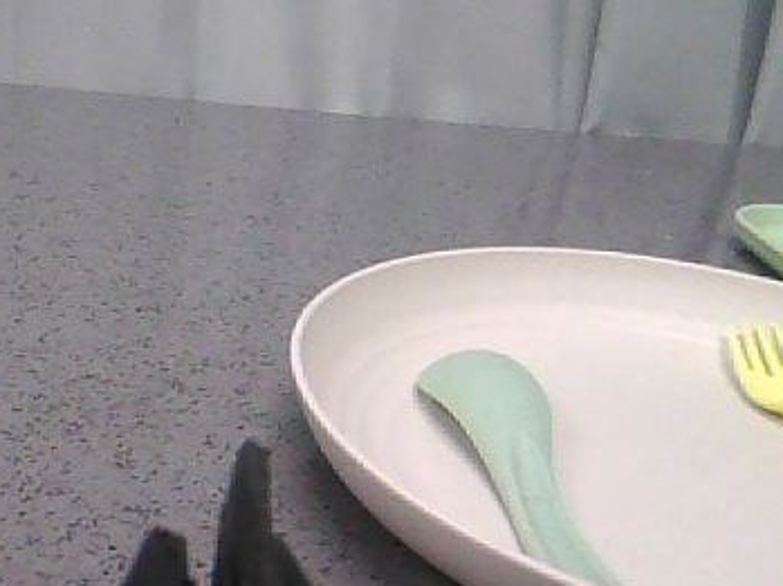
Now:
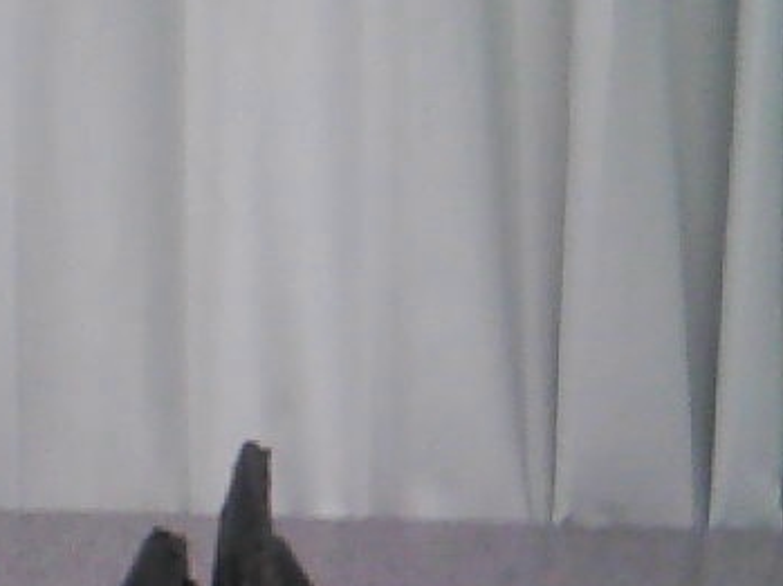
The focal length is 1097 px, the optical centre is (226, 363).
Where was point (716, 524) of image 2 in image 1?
[753, 139]
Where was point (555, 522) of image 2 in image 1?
[583, 129]
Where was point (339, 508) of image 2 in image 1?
[356, 102]
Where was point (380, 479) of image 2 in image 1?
[402, 73]
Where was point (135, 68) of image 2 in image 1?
out of view
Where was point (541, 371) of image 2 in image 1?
out of view
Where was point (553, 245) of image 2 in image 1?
out of view
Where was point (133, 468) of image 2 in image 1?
[137, 45]
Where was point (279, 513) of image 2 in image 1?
[291, 106]
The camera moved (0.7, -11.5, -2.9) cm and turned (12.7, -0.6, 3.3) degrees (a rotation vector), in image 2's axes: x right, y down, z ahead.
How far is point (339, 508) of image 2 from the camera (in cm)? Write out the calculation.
In image 1: (356, 102)
Lens distortion: small
Without the rotation = (356, 102) rotated by (-12.7, 0.6, -3.3) degrees = (356, 343)
Parallax in y = 343 - 508 = -165 px
Pixels from centre = 343 - 363 = -20 px
Depth = (focal length * move down - pixels from centre * move ahead) / parallax = (1097 * (-11.5) - (-20) * (-2.9)) / (-165) = (-12615.5 - 58) / (-165) = -12673.5 / (-165) = 76.8 cm
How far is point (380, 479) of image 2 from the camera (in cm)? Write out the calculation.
In image 1: (402, 73)
Lens distortion: small
Without the rotation = (402, 73) rotated by (-12.7, 0.6, -3.3) degrees = (398, 313)
Parallax in y = 313 - 479 = -166 px
Pixels from centre = 313 - 363 = -50 px
Depth = (focal length * move down - pixels from centre * move ahead) / parallax = (1097 * (-11.5) - (-50) * (-2.9)) / (-166) = (-12615.5 - 145) / (-166) = -12760.5 / (-166) = 76.9 cm
